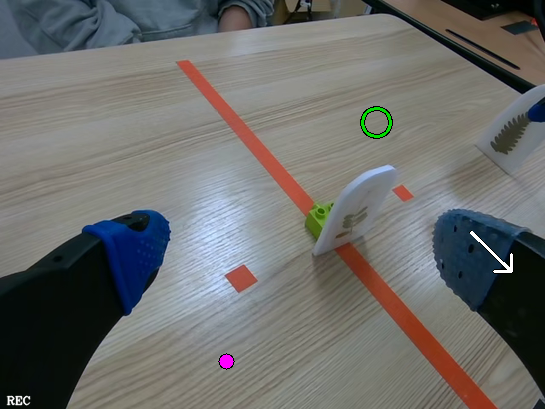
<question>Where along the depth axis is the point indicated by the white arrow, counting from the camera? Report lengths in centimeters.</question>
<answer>8.1 centimeters.</answer>
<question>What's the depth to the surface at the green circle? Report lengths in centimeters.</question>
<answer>45.9 centimeters.</answer>
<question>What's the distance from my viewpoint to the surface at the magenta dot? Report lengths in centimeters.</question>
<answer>23.7 centimeters.</answer>
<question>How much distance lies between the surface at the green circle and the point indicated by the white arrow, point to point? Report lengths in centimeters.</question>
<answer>41.0 centimeters.</answer>
